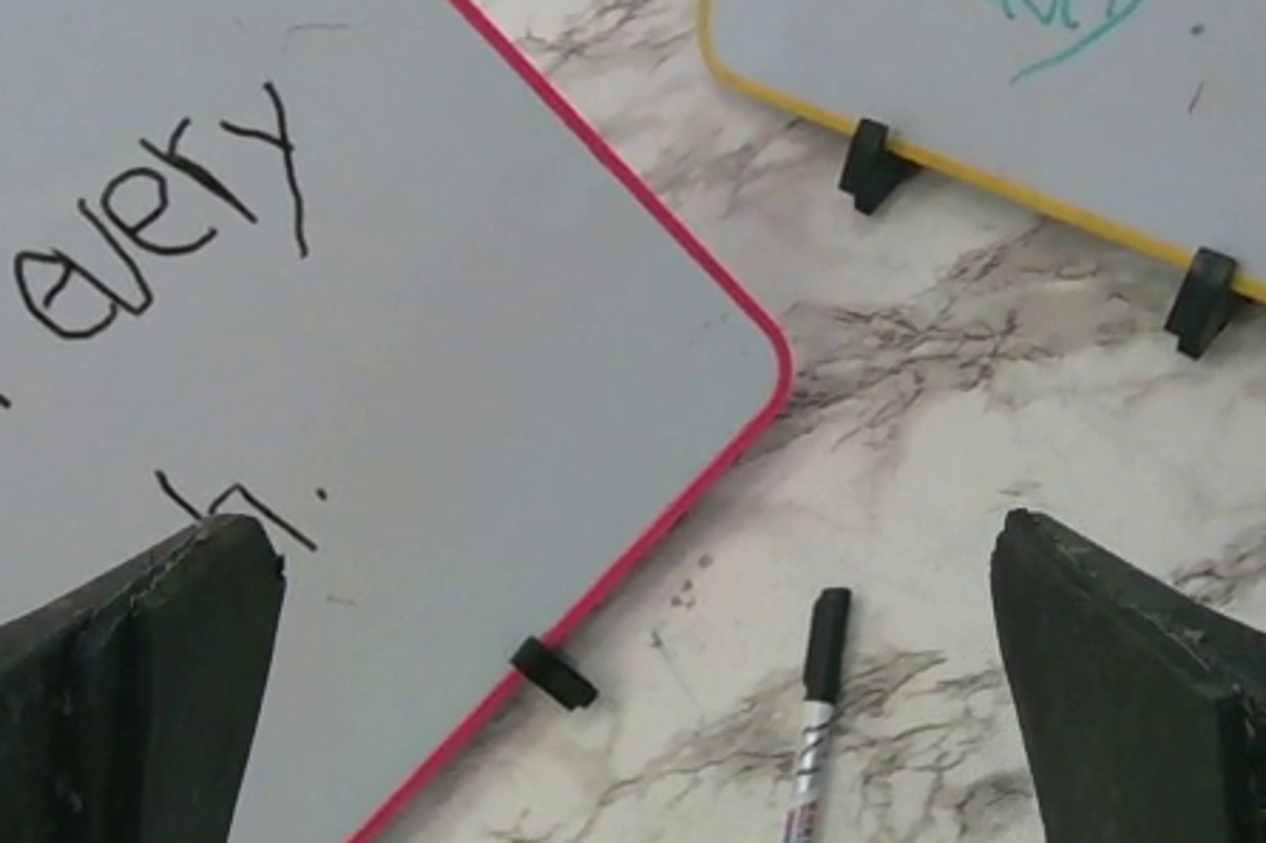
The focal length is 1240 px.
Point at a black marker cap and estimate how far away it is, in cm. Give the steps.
Pixel: (830, 620)
Edge pixels: (819, 699), (833, 589)
Size in the image = √((833 - 819)² + (699 - 589)²) = 111 px
Real size ≈ 3.9 cm
Distance = focal length · real size / size in the image = 1240 · 3.9 / 111 = 43.6 cm
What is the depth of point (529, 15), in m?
0.690
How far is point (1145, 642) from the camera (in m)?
0.102
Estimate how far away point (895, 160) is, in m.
0.513
